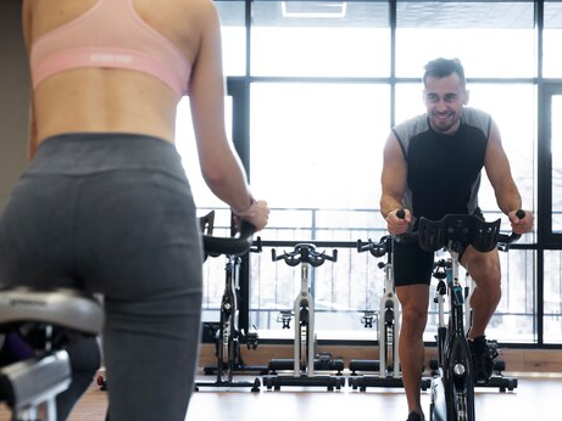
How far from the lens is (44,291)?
106 cm

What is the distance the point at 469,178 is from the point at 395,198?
1.07ft

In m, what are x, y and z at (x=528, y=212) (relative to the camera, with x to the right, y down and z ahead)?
(0.84, 0.01, 2.71)

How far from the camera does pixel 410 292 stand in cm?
334

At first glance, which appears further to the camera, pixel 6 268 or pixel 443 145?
pixel 443 145

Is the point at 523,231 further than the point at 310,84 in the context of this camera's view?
No

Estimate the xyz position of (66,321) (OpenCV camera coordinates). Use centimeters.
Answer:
(-28, 14, 106)

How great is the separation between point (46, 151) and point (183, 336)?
0.35 m

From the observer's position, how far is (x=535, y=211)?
663 cm

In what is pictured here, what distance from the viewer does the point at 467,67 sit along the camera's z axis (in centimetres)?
669

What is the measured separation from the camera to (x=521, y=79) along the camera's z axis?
6647mm

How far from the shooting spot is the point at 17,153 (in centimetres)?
692

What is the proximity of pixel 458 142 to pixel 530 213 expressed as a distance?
704 millimetres

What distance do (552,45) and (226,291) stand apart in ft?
11.2

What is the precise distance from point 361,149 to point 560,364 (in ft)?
8.35

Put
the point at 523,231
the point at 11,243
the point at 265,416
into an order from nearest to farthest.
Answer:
the point at 11,243 < the point at 523,231 < the point at 265,416

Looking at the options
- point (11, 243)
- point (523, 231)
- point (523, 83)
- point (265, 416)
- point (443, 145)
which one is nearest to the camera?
point (11, 243)

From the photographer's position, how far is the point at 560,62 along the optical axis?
262 inches

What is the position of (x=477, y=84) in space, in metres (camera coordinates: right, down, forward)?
(1.64, -1.05, 6.67)

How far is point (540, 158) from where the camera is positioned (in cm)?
662

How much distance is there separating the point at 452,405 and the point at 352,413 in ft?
7.19

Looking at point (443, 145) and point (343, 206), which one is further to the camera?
point (343, 206)

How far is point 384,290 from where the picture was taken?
19.1ft
